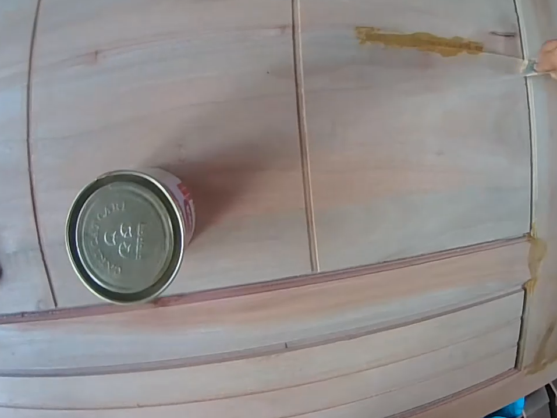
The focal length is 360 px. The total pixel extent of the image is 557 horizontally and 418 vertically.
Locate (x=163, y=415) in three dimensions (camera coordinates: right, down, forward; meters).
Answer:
(-0.175, 0.274, 0.418)

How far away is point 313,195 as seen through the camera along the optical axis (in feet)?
1.326

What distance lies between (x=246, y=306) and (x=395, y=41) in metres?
0.365

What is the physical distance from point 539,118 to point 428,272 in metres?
0.301

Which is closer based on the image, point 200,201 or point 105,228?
point 105,228

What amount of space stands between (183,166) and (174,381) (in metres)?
0.267

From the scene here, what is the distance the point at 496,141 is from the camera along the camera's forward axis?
42.3 cm

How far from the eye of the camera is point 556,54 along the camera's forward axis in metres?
0.302

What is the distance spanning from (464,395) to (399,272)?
0.276 metres

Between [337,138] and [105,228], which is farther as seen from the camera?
[337,138]

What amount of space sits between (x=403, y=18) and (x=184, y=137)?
11.81 inches

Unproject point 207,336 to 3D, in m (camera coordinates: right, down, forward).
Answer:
(-0.091, 0.150, 0.408)

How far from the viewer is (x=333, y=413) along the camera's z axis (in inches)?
17.57

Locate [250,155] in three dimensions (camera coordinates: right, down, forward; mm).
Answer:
(-31, -58, 388)

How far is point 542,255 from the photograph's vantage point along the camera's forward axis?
1.483 ft

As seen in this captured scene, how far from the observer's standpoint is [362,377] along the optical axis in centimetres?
44.4

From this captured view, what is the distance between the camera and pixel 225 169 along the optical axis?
0.386m

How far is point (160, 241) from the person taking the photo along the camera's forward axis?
0.278 meters

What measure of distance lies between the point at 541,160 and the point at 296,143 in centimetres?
37.8

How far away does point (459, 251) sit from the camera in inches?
17.15
